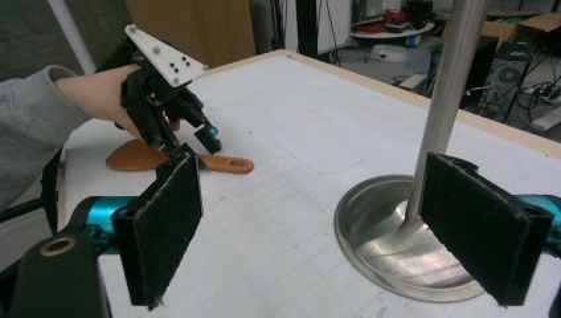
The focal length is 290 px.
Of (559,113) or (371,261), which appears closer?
(371,261)

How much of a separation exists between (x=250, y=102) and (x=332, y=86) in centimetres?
16.2

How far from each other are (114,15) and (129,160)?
2.571 m

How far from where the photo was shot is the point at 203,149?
0.426m

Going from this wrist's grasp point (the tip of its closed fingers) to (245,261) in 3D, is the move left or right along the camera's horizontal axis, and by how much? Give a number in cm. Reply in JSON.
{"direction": "left", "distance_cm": 4.0}

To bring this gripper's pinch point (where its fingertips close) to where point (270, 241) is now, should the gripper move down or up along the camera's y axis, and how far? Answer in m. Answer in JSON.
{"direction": "down", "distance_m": 0.073}

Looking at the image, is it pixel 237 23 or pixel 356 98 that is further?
pixel 237 23

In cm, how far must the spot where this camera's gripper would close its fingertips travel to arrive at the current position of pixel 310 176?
23.8

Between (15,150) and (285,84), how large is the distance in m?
0.436

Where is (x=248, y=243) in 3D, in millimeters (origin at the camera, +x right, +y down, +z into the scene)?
(-31, 82, 279)

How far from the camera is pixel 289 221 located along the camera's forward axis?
0.295m

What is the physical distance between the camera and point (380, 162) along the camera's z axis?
0.357 metres

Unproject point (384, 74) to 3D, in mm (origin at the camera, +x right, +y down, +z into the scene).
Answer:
(830, -665, 2283)

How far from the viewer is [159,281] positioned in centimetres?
7.0

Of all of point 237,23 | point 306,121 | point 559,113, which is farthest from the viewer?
point 237,23

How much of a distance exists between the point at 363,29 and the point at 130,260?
316.2cm

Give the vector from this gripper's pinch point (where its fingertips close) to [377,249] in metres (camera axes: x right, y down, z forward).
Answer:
(0.077, 0.074, 0.141)

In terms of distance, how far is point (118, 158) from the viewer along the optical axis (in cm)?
42.3

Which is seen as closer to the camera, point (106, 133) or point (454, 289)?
point (454, 289)

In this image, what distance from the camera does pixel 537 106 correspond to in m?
1.585

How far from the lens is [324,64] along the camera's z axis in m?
0.683

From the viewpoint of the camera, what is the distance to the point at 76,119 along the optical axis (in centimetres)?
34.8

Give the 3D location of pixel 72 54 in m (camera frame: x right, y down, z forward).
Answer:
(-1.755, -0.874, 2.408)

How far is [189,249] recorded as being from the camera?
279mm

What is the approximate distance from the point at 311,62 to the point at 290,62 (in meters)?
0.051

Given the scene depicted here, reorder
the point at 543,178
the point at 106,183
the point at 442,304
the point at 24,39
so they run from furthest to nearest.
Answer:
1. the point at 24,39
2. the point at 106,183
3. the point at 543,178
4. the point at 442,304

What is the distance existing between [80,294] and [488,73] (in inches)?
72.00
